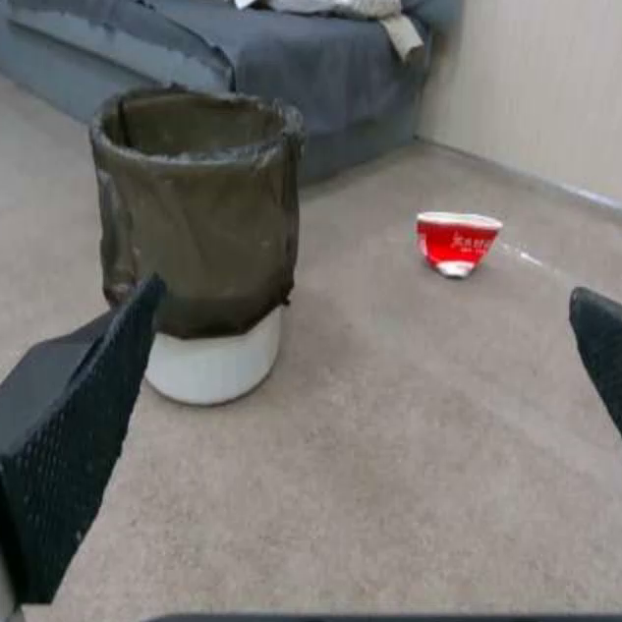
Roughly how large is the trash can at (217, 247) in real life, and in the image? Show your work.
True span: about 23.1 cm
Edge pixels: (101, 241), (296, 252)
Span in pixels = sqrt((296 - 101)^2 + (252 - 241)^2) = 195 px
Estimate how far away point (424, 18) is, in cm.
135.8
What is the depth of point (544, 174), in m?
1.398
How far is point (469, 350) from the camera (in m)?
0.768
